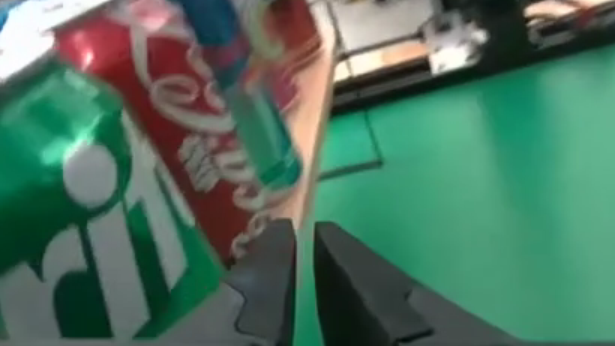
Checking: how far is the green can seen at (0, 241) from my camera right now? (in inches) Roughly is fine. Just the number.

4

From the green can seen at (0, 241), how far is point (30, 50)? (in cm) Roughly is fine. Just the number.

5

